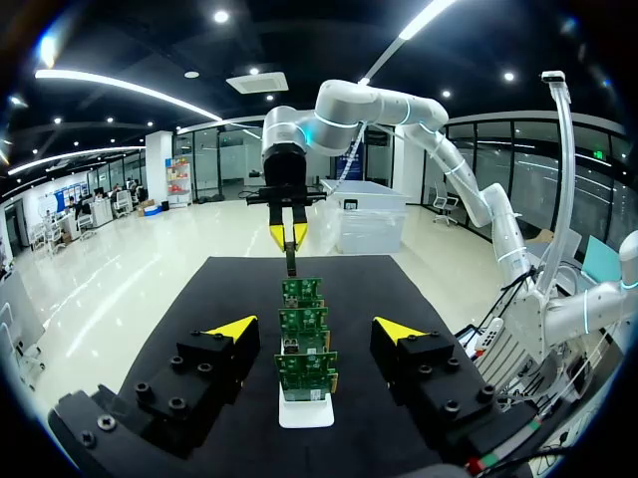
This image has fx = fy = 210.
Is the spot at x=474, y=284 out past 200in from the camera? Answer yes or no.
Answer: No
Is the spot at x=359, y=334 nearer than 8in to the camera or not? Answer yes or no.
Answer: No
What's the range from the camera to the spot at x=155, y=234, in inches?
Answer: About 124.6in
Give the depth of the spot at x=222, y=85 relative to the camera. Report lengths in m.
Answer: About 2.707m
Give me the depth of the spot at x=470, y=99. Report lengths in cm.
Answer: About 244.7cm
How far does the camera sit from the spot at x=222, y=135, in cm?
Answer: About 491.9cm
